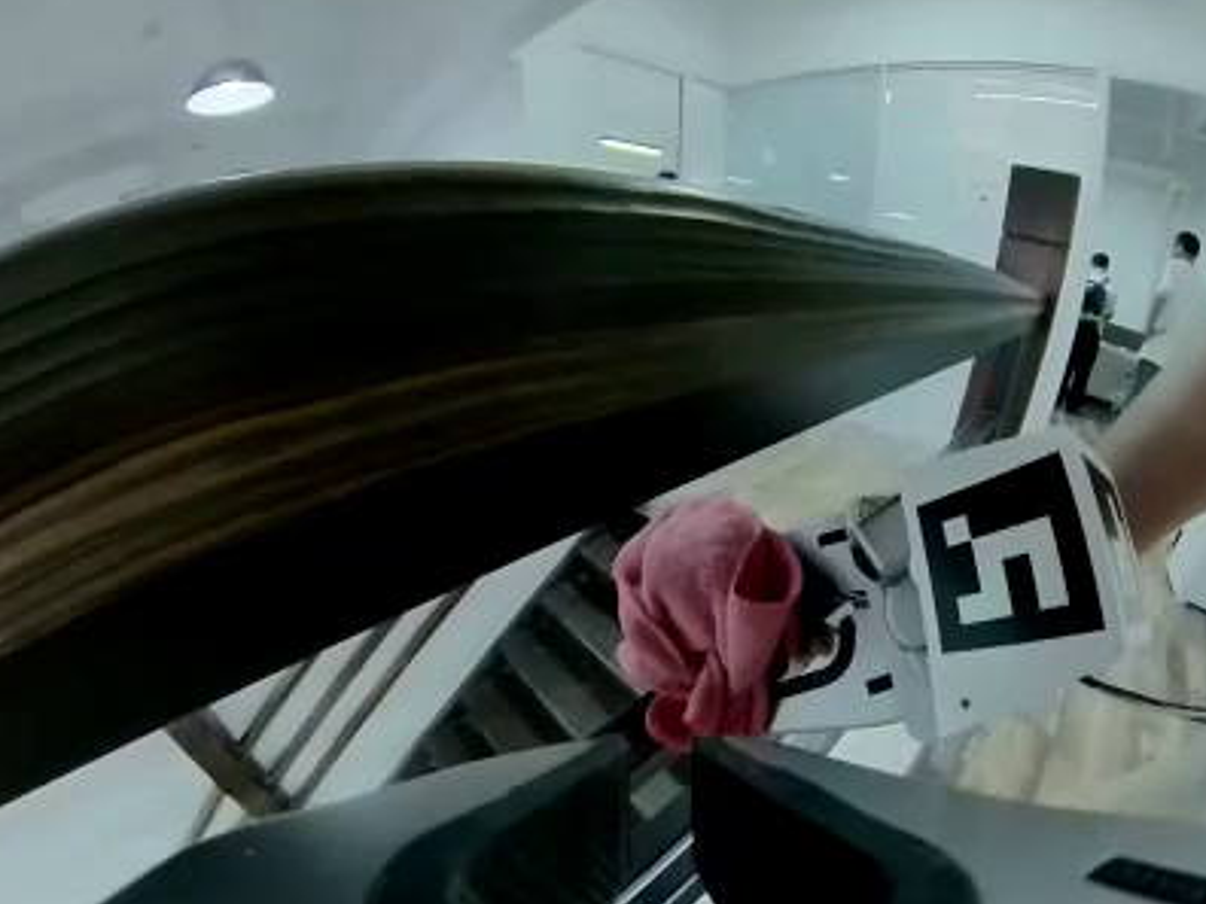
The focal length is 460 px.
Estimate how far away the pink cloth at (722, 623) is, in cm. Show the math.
Physical size ≈ 8.2 cm
Opposite edges: (622, 623), (793, 623)
Size in pixels = 793 − 622 = 171 px
Distance = focal length × physical size / size in pixels = 460 × 8.2 / 171 = 22.1 cm
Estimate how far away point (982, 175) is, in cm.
197.7
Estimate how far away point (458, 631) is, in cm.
190.1
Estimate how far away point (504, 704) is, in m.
1.87
